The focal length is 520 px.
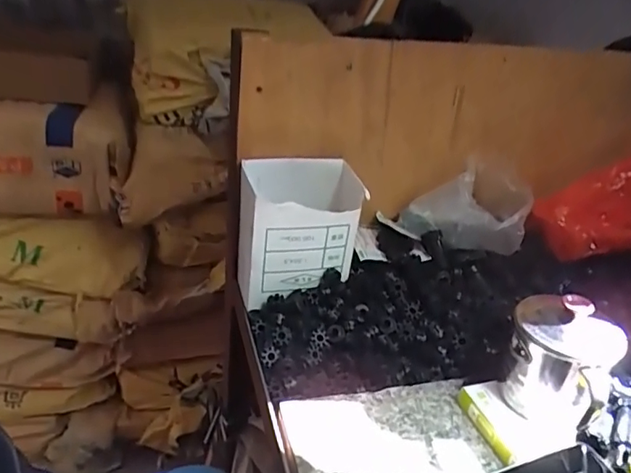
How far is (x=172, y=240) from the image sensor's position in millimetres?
1101

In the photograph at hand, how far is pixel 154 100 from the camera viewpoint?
1029mm

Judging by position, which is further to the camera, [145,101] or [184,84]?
[145,101]

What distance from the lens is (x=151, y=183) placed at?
0.952m

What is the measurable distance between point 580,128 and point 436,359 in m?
0.368

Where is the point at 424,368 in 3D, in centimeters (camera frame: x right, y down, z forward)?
(10.8, 13.1, 52.0)

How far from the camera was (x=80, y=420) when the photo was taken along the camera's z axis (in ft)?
4.215

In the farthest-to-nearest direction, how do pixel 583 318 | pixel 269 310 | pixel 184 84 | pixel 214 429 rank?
pixel 184 84 > pixel 214 429 > pixel 269 310 > pixel 583 318

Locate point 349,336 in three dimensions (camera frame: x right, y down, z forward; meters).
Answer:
(0.035, 0.104, 0.547)

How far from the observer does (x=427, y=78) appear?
1.857 feet

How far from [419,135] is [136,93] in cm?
68.6

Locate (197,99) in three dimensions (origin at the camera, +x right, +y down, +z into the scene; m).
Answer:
(-0.235, -0.274, 1.042)

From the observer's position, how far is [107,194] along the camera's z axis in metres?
0.963

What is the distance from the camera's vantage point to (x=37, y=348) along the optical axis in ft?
3.821

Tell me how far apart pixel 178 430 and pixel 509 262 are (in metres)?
0.904

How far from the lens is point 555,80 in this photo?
624 mm

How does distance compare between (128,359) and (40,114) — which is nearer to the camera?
(40,114)

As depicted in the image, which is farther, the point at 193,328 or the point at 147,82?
the point at 193,328

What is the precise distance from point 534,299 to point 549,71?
0.991 ft

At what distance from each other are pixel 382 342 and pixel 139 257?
740 millimetres

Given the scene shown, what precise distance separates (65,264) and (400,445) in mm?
809

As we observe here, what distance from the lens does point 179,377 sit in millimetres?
1285

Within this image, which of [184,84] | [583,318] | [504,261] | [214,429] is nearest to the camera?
[583,318]
